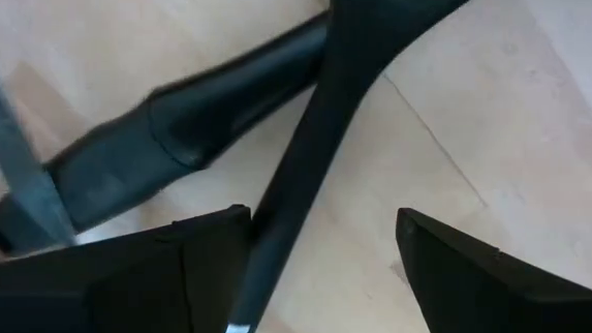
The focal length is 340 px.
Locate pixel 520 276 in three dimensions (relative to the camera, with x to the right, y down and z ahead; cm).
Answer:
(4.3, 2.1, 6.4)

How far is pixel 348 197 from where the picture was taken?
12.9cm

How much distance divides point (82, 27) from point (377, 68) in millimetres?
104

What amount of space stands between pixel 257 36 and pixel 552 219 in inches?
4.94

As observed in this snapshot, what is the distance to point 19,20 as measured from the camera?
118mm

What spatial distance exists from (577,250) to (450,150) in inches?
2.55

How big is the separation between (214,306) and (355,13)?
86mm

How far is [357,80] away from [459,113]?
38 mm

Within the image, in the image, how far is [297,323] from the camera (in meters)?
0.15

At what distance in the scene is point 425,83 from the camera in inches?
4.41

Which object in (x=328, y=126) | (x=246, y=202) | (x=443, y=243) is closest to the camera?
(x=443, y=243)

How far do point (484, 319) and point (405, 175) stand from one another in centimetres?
6.3

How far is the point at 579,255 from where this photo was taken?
0.419 ft

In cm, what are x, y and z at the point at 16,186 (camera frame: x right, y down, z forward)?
(-10.1, 0.7, 11.9)

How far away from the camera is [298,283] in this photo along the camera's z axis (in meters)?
0.14

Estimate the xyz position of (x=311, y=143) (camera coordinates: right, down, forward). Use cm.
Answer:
(0.5, -0.8, 11.3)

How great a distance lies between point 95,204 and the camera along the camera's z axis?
0.383 feet

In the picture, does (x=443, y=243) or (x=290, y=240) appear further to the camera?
(x=290, y=240)

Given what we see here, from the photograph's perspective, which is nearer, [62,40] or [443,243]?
[443,243]

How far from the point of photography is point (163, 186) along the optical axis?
0.381 feet

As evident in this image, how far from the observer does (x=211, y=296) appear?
0.07 meters

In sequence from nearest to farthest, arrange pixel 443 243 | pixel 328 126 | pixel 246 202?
pixel 443 243, pixel 328 126, pixel 246 202

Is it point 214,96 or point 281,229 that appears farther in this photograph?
point 281,229
